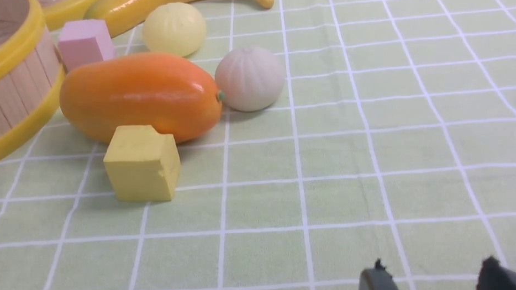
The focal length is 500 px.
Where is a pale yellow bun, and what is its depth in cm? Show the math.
Pixel: (173, 29)
Opposite edges: (143, 23), (206, 33)
Size in pixels = √((206 − 143)² + (33 − 23)²) = 64 px
Physical size ≈ 5.4 cm
Distance from the camera = focal length × physical size / size in pixels = 500 × 5.4 / 64 = 42.2 cm
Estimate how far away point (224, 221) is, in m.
0.296
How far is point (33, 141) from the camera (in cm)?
37.3
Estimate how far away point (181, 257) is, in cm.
28.1
